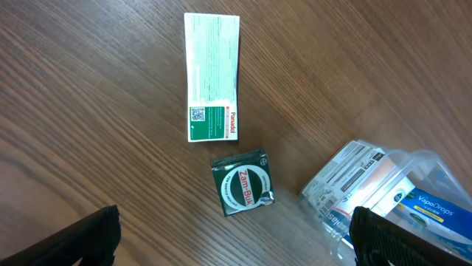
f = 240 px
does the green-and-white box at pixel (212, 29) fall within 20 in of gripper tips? Yes.
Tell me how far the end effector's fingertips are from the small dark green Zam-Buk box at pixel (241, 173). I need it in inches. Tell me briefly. Looks like 6.4 in.
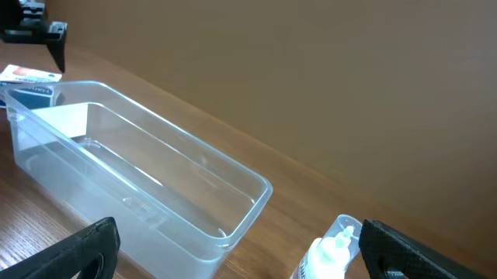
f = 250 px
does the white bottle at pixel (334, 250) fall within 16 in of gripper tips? Yes.
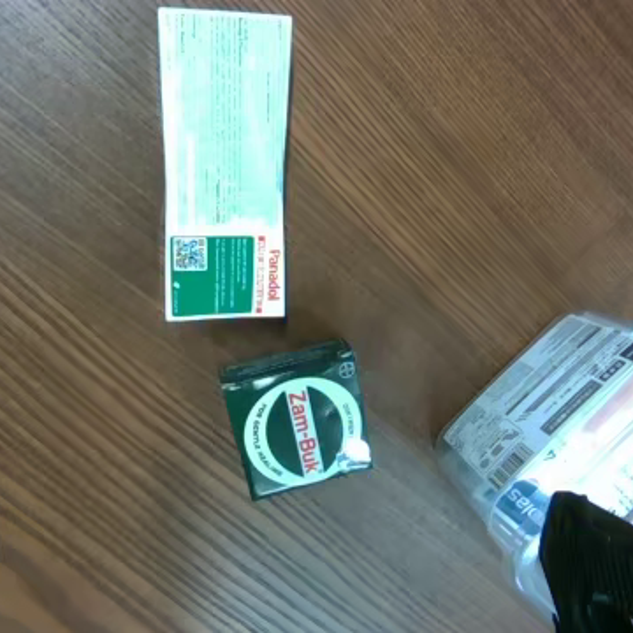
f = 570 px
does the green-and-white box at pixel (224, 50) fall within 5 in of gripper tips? No.
